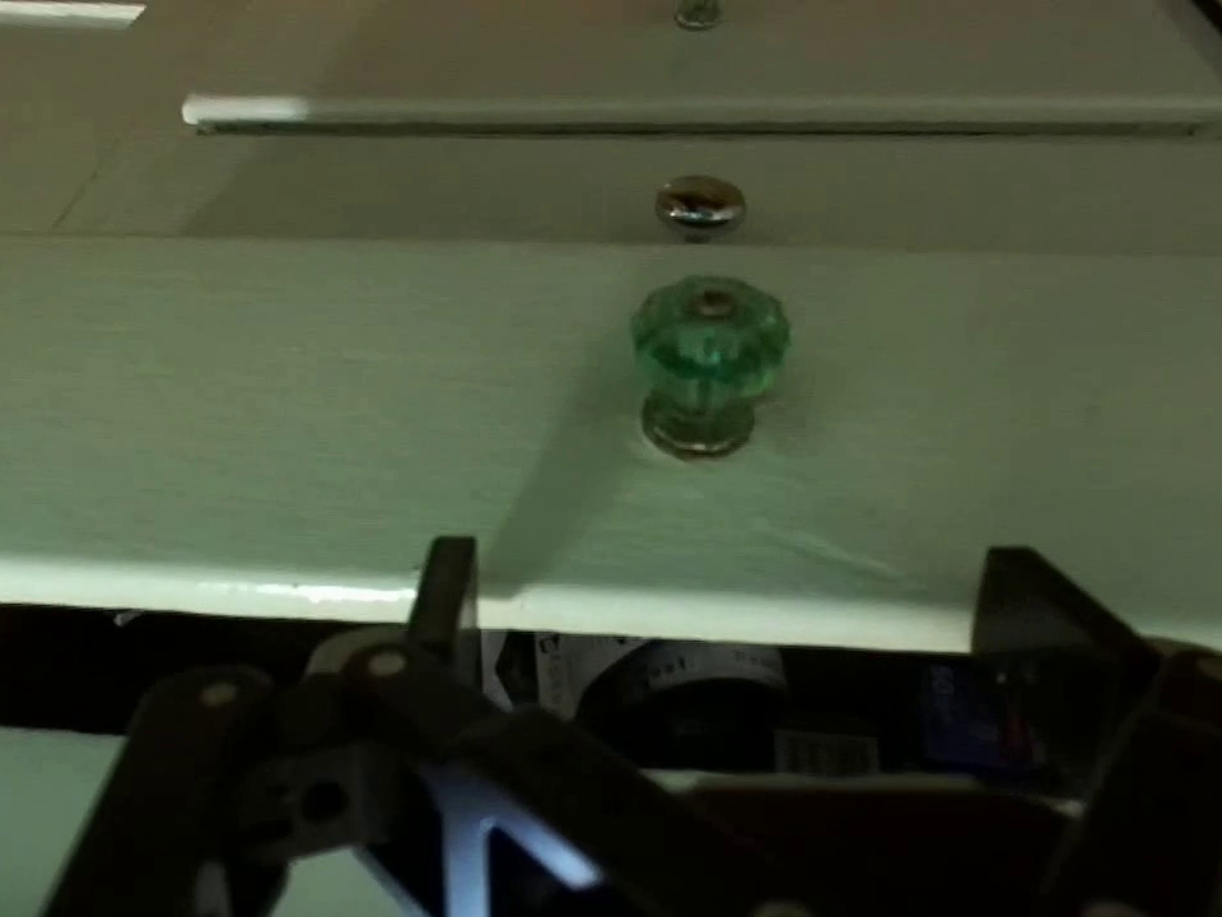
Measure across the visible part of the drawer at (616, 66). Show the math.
Real size ≈ 44.4 cm
Edges: (214, 66), (1206, 66)
Size in the image = 1206 − 214 = 992 px
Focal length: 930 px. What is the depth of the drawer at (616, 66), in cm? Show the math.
Depth = focal length × real size ÷ size in the image = 930 × 44.4 ÷ 992 = 41.6 cm
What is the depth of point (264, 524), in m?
0.183
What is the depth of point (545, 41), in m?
0.447
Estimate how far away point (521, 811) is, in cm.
8.5
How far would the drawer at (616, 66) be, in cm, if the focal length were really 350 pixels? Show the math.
Depth = focal length × real size ÷ size in the image = 350 × 44.4 ÷ 992 = 15.7 cm
